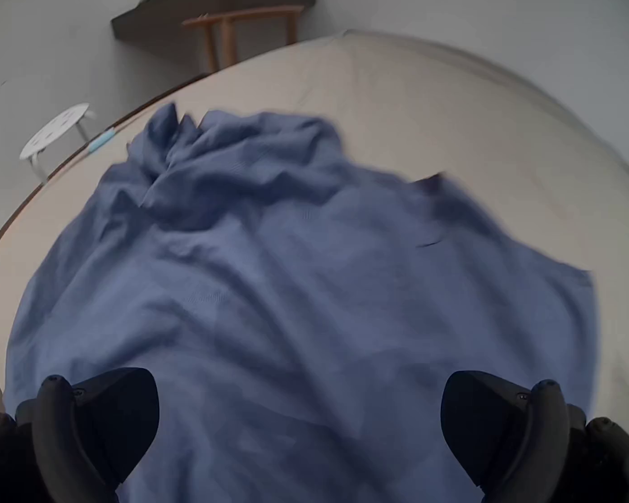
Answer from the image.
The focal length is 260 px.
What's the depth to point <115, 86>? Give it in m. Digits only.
0.987
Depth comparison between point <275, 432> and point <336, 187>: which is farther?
point <336, 187>
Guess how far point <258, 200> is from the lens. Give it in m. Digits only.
0.184
